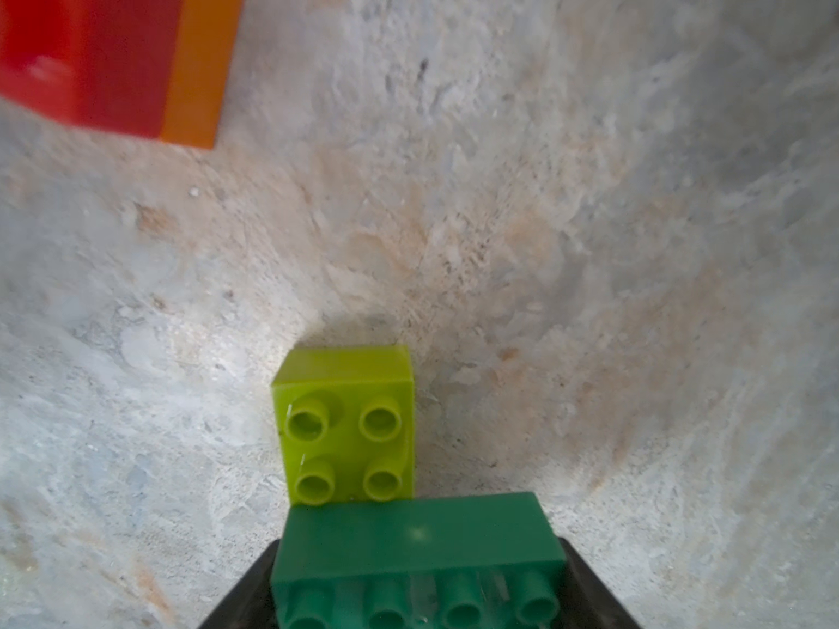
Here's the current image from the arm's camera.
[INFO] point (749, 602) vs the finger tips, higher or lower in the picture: Lower.
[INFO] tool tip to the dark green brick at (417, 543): 1.9 centimetres.
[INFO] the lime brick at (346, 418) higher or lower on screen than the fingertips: Higher.
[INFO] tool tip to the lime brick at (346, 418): 4.0 centimetres.
